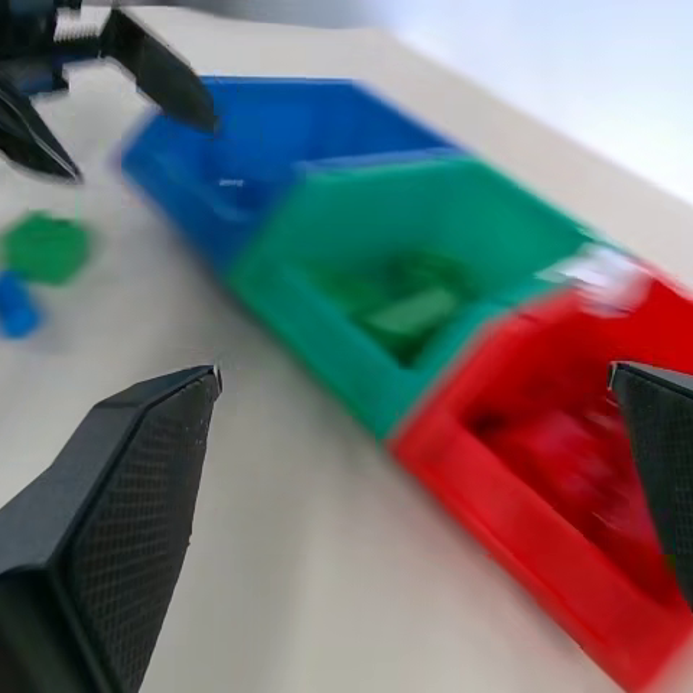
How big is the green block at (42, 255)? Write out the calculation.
True size ≈ 3.3 cm
Endpoints: (35, 280), (53, 217)
Size in pixels = √((53 − 35)² + (280 − 217)²) = 66 px
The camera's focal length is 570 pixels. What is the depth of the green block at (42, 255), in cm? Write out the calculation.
Depth = focal length × true size ÷ size in pixels = 570 × 3.3 ÷ 66 = 28.5 cm
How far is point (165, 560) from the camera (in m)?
0.077
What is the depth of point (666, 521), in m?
0.085
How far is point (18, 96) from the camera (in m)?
0.216
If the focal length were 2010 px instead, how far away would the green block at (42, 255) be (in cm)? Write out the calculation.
Depth = focal length × true size ÷ size in pixels = 2010 × 3.3 ÷ 66 = 100.5 cm
